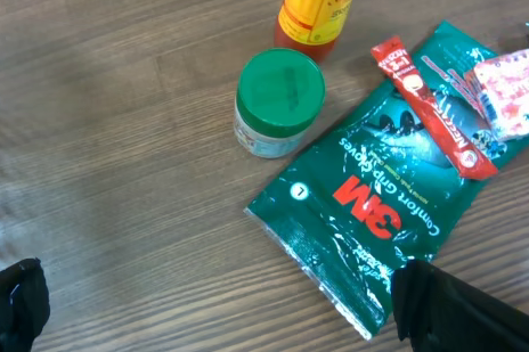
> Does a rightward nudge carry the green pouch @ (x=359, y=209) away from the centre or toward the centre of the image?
away from the centre
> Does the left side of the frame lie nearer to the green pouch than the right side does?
no
